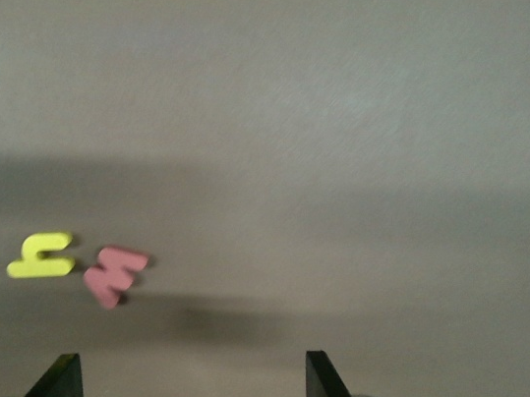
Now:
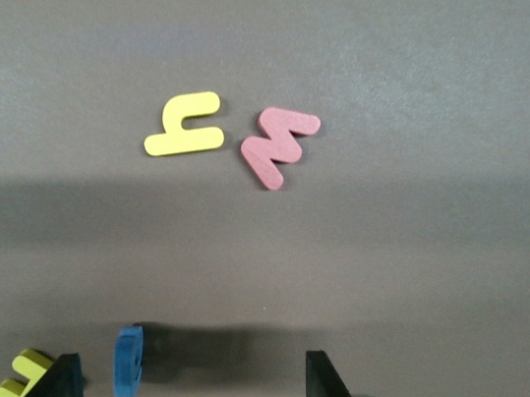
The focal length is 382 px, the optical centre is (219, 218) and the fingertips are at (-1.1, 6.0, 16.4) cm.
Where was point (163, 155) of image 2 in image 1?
[21, 278]
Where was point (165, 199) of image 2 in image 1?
[24, 310]
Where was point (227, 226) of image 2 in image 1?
[74, 332]
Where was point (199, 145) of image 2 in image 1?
[50, 273]
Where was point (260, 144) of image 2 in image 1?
[98, 275]
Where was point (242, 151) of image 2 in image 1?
[84, 279]
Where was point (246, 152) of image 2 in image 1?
[87, 280]
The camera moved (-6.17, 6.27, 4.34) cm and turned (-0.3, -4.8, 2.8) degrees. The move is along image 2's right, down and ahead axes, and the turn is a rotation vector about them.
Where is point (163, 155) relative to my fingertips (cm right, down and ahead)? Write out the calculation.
Same point in image 1: (21, 278)
Lens distortion: small
Corrected for the turn = (21, 278) rotated by (0.3, 4.8, -2.8) degrees = (63, 282)
Parallax in y = 282 - 155 = 127 px
Pixels from centre = 282 - 218 = 64 px
Depth = (focal length × move down - pixels from centre × move ahead) / parallax = (382 × 6.27 - 64 × 4.34) / 127 = (2395.14 - 277.76) / 127 = 2117.38 / 127 = 16.7 cm
Right of the camera = (x - centre x) × depth / focal length = (163 - 219) × 16.7 / 382 = -2.4 cm
Down from the camera = (y - centre y) × depth / focal length = (155 - 218) × 16.7 / 382 = -2.8 cm
Offset = (right, down, depth) - fingertips = (-2.4, -2.8, 16.7) - (-1.1, 6.0, 16.4) = (-1.3, -8.8, 0.3) cm
Would closing now pinch that exact spot? no
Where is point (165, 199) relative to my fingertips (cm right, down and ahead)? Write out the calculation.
Same point in image 1: (24, 310)
Lens distortion: small
Corrected for the turn = (24, 310) rotated by (0.3, 4.8, -2.8) degrees = (67, 313)
Parallax in y = 313 - 199 = 114 px
Pixels from centre = 313 - 218 = 95 px
Depth = (focal length × move down - pixels from centre × move ahead) / parallax = (382 × 6.27 - 95 × 4.34) / 114 = (2395.14 - 412.3) / 114 = 1982.84 / 114 = 17.4 cm
Right of the camera = (x - centre x) × depth / focal length = (165 - 219) × 17.4 / 382 = -2.5 cm
Down from the camera = (y - centre y) × depth / focal length = (199 - 218) × 17.4 / 382 = -0.9 cm
Offset = (right, down, depth) - fingertips = (-2.5, -0.9, 17.4) - (-1.1, 6.0, 16.4) = (-1.4, -6.9, 1.0) cm
Would closing now pinch that exact spot? no
